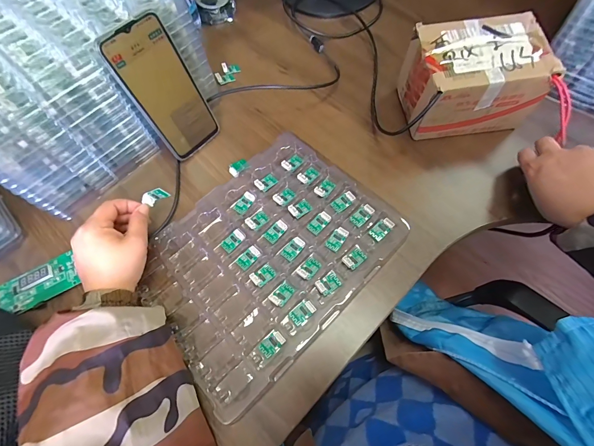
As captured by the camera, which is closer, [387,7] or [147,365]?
[147,365]

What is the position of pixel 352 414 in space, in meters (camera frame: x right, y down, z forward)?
(0.052, 0.179, 0.292)

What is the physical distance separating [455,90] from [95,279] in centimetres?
42.5

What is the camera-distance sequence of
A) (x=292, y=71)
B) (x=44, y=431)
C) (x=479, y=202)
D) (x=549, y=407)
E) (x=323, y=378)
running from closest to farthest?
(x=549, y=407), (x=44, y=431), (x=323, y=378), (x=479, y=202), (x=292, y=71)

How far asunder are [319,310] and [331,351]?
4.2 centimetres

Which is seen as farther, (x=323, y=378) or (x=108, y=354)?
(x=323, y=378)

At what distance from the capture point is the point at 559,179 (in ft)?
1.018

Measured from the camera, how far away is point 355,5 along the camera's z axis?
0.571m

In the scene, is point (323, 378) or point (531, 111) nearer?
point (323, 378)

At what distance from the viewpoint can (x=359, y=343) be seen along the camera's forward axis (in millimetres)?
322

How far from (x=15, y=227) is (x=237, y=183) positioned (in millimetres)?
278

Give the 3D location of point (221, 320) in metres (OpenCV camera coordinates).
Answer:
(-0.082, 0.107, 0.342)

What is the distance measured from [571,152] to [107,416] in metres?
0.488

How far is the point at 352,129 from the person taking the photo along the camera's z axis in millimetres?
444

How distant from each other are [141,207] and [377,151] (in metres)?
0.307

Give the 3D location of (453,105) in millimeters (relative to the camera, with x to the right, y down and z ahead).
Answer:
(187, -140, 372)

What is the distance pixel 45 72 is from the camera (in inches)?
12.33

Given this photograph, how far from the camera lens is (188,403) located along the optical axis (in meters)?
0.282

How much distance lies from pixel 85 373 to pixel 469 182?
46.1 cm

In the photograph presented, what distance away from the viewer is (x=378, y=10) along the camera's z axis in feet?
1.779

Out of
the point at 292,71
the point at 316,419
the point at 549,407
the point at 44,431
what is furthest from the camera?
the point at 292,71

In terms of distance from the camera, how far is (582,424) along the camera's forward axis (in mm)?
150

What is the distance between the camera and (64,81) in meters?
0.326
